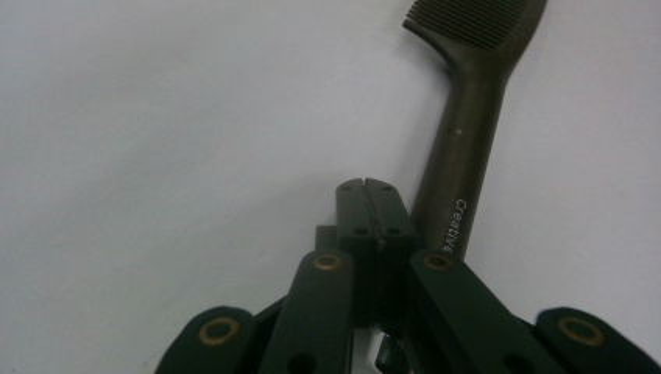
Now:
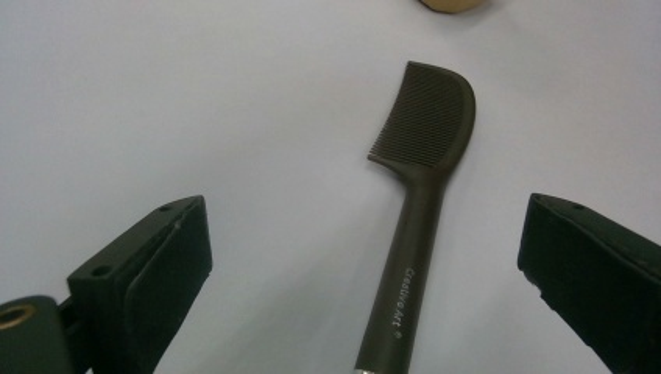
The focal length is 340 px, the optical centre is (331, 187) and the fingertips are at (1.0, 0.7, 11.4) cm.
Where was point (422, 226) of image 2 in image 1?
[474, 136]
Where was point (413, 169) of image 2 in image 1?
[465, 51]
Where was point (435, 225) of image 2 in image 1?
[489, 134]
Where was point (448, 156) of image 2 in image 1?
[512, 38]
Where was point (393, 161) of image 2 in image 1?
[439, 34]
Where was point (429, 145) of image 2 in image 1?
[488, 19]
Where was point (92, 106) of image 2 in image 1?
out of view
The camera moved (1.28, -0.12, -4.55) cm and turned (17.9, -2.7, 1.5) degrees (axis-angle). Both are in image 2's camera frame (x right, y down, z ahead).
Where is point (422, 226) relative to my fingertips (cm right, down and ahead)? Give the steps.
Match in image 1: (474, 136)
Lens distortion: small
Corrected for the turn = (474, 136) rotated by (-17.9, 2.7, -1.5) degrees = (493, 239)
Parallax in x = 493 - 422 = 71 px
Pixels from centre = 493 - 331 = 162 px
Depth = (focal length × move right - pixels from centre × move ahead) / parallax = (340 × 1.28 - 162 × (-4.55)) / 71 = (435.2 - (-737.1)) / 71 = 1172.3 / 71 = 16.5 cm
Right of the camera = (x - centre x) × depth / focal length = (422 - 331) × 16.5 / 340 = 4.4 cm
Down from the camera = (y - centre y) × depth / focal length = (226 - 187) × 16.5 / 340 = 1.9 cm
Offset = (right, down, depth) - fingertips = (4.4, 1.9, 16.5) - (1.0, 0.7, 11.4) = (3.4, 1.2, 5.1) cm
Between the fingers? no
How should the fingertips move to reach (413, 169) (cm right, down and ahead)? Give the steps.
Match in image 1: (465, 51)
Lens distortion: small
Corrected for the turn = (465, 51) rotated by (-17.9, 2.7, -1.5) degrees = (471, 159)
Parallax in x = 471 - 413 = 58 px
Pixels from centre = 471 - 331 = 140 px
Depth = (focal length × move right - pixels from centre × move ahead) / parallax = (340 × 1.28 - 140 × (-4.55)) / 58 = (435.2 - (-637)) / 58 = 1072.2 / 58 = 18.5 cm
Right of the camera = (x - centre x) × depth / focal length = (413 - 331) × 18.5 / 340 = 4.5 cm
Down from the camera = (y - centre y) × depth / focal length = (169 - 187) × 18.5 / 340 = -1.0 cm
Offset = (right, down, depth) - fingertips = (4.5, -1.0, 18.5) - (1.0, 0.7, 11.4) = (3.5, -1.7, 7.1) cm
Between the fingers? no
